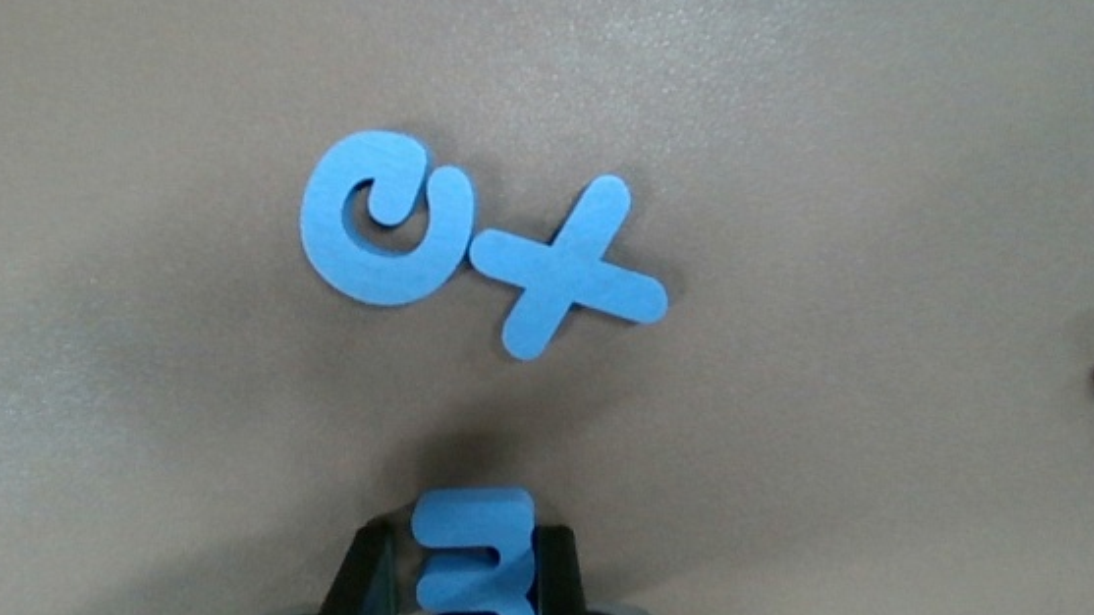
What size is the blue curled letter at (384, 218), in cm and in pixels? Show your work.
Real span ≈ 3.1 cm
Opposite edges: (309, 180), (462, 257)
Span in pixels = √((462 − 309)² + (257 − 180)²) = 171 px
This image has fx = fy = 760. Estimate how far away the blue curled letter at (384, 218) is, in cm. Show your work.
Distance from the camera = focal length × real span ÷ span in pixels = 760 × 3.1 ÷ 171 = 13.8 cm
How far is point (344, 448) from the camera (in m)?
0.15
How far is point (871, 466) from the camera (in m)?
0.15
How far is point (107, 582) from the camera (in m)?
0.16
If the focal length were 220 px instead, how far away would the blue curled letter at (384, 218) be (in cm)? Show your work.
Distance from the camera = focal length × real span ÷ span in pixels = 220 × 3.1 ÷ 171 = 4.0 cm
